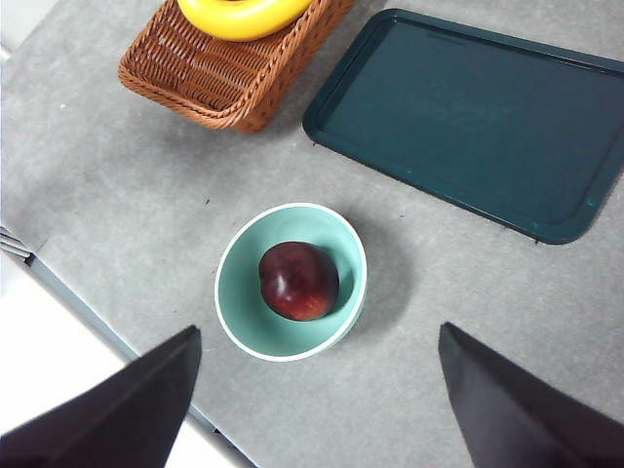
Query: left or right for the flat dark green tray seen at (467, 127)
Result: right
Query: Suppose you drive the end effector forward by 400 mm. Would you still come up short of the flat dark green tray?
Result: no
Query: In this wrist-cam shot, should you move up or down to point straight at the flat dark green tray?
Result: up
